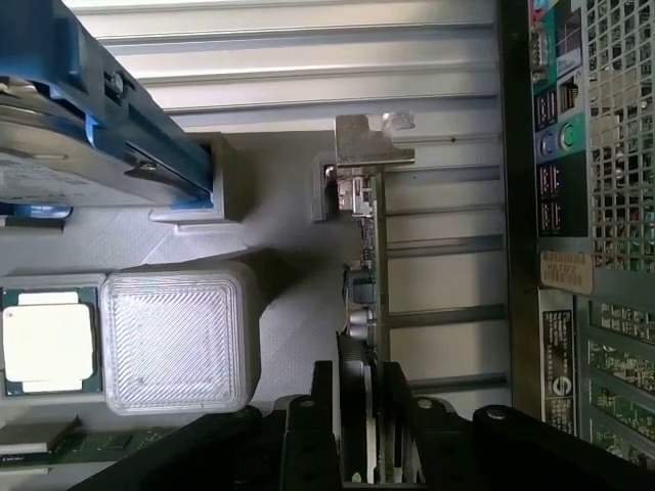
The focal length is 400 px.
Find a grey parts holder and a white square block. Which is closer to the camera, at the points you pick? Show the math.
Grey parts holder: at (276, 307), depth ~ 21.5 cm
White square block: at (179, 338), depth ~ 7.4 cm
Depths: 7.4 < 21.5
Closer to the camera: white square block
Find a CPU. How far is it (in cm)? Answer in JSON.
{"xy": [46, 348], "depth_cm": 19.6}
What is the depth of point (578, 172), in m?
0.175
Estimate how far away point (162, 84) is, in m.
0.218
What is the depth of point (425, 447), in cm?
8.3
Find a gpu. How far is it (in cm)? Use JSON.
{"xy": [365, 297], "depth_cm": 14.5}
